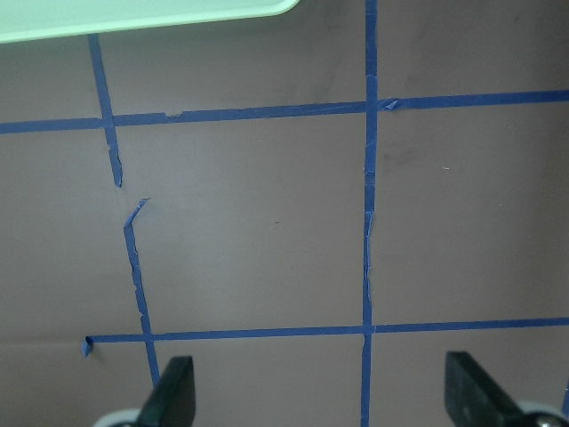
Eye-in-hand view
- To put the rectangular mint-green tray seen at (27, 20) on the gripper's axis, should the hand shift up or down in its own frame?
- up
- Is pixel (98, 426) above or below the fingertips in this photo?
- below
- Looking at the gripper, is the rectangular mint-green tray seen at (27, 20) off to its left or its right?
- left
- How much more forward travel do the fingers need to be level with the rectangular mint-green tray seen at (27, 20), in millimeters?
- 212 millimeters
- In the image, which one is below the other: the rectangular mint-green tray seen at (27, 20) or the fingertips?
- the fingertips
